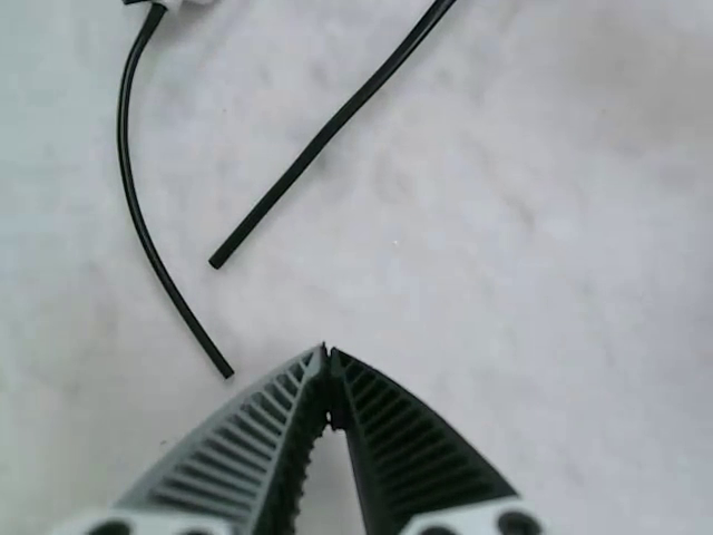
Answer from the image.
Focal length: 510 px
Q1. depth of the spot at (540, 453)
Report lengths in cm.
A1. About 12.2 cm

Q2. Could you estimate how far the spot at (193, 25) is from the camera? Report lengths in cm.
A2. About 14.6 cm

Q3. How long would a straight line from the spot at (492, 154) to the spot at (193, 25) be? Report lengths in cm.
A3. About 9.3 cm

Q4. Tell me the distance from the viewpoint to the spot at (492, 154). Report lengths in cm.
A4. About 13.0 cm

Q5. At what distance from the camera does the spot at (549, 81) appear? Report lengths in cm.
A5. About 12.9 cm

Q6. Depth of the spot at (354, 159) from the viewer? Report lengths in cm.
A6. About 13.5 cm

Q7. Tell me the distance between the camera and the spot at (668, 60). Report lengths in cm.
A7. About 12.5 cm

